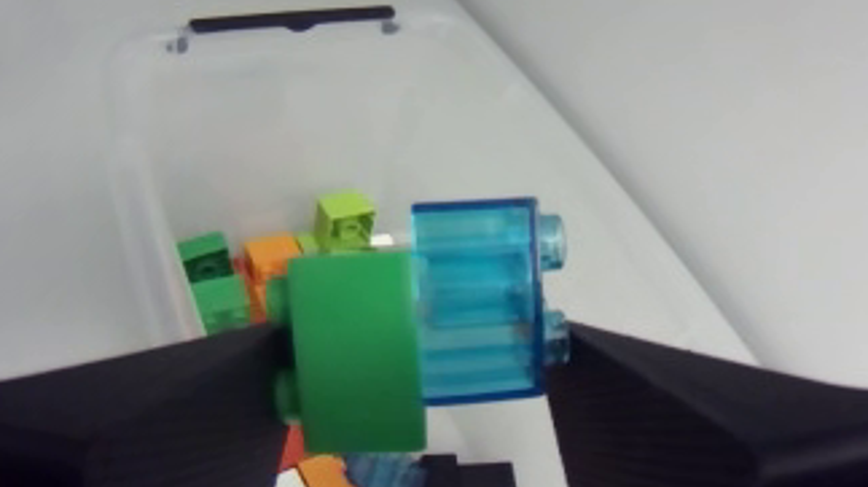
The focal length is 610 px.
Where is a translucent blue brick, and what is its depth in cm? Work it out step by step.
Location: (487, 246)
Endpoints: (486, 202), (499, 398)
Apparent span = √((499 - 486)² + (398 - 202)²) = 196 px
Real span ≈ 3.6 cm
Distance = focal length · real span / apparent span = 610 · 3.6 / 196 = 11.2 cm
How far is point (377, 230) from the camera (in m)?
0.395
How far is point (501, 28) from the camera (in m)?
0.683
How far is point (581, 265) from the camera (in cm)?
27.0
